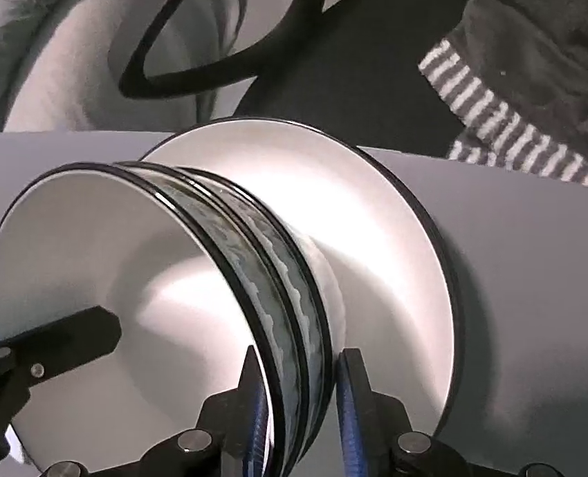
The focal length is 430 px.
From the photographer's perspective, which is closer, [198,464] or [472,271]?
[198,464]

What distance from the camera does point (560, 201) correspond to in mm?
150

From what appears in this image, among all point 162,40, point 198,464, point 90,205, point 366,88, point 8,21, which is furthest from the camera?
point 162,40

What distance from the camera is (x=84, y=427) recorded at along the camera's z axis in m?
0.126

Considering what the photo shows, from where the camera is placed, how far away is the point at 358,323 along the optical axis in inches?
5.57

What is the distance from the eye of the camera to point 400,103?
1.258ft

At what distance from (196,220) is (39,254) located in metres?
0.075

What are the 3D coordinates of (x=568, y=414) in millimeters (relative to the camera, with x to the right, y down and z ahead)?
(119, 75, 146)

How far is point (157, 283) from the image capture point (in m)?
0.141

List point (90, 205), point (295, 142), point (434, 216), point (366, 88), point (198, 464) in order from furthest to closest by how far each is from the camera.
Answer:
point (366, 88) → point (434, 216) → point (295, 142) → point (90, 205) → point (198, 464)

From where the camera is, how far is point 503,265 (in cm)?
16.0

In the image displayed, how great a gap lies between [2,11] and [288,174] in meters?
0.750

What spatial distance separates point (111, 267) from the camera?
5.44 inches

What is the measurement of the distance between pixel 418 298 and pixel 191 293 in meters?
0.075

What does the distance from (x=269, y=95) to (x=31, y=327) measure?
37.0cm

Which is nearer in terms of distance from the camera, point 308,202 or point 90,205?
point 90,205

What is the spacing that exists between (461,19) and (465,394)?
0.351m

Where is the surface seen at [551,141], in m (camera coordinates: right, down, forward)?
(0.220, -0.085, 0.312)

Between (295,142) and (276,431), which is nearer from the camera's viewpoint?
(276,431)

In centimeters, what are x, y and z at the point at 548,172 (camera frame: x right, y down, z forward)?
(21.2, -5.7, 30.9)

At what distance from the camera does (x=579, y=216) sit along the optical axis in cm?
14.7

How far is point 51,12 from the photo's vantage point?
0.622 metres

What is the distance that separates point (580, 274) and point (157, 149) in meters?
0.181
